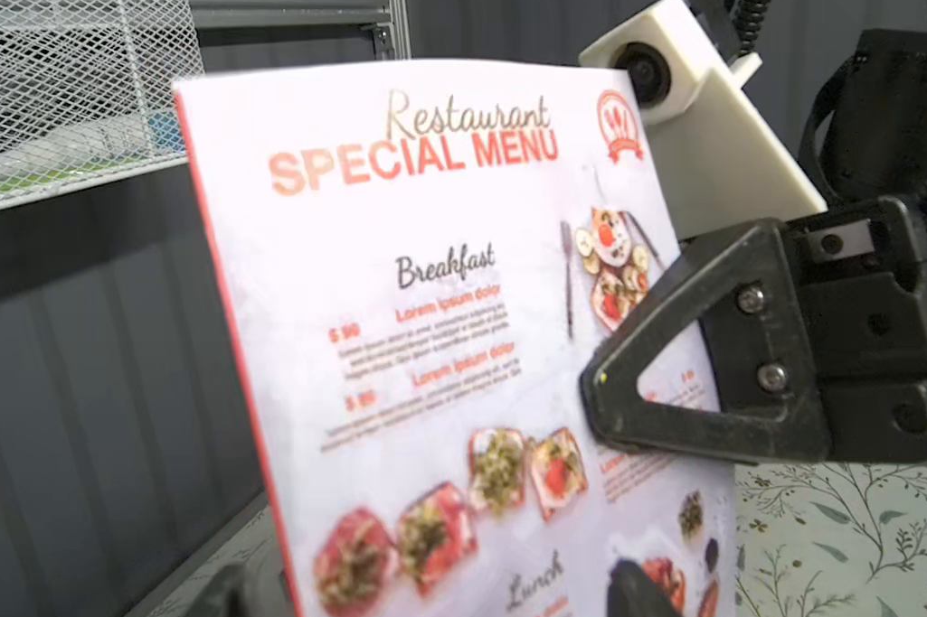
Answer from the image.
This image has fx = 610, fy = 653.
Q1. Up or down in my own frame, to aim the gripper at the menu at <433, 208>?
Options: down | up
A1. up

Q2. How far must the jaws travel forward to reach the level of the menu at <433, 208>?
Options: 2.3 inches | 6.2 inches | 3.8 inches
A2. 2.3 inches

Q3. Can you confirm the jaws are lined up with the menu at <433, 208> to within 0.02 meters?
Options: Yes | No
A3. No

